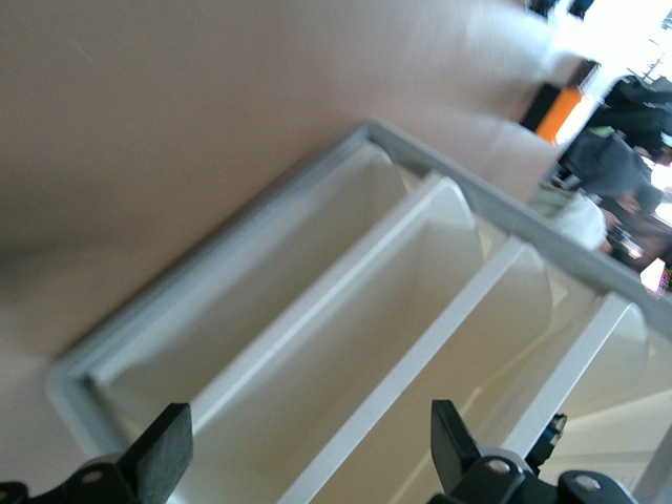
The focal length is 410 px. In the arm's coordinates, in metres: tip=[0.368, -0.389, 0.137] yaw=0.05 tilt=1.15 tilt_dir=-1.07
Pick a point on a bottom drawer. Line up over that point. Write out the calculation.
Bottom drawer: at (264, 289)
Spot straight below the gripper: (126, 209)
Offset right in the image ≈ 0.037 m
Offset up in the image ≈ -0.091 m
Image right, in the arm's axes = (cos(yaw), sin(yaw)) = (cos(0.05), sin(0.05)) = (0.999, 0.050)
Image up, in the arm's axes = (-sin(yaw), cos(yaw)) = (-0.050, 0.999)
Move = offset right × image right + offset up × image up = 0.037 × (0.999, 0.050) + (-0.091) × (-0.050, 0.999) = (0.042, -0.089) m
Target = tip + move = (0.368, -0.389) + (0.042, -0.089) = (0.410, -0.478) m
Distance to move = √(0.042² + (-0.089)²) = 0.098 m
Lined up before moving (within 0.02 m)? 0.098 ≥ 0.02, so no
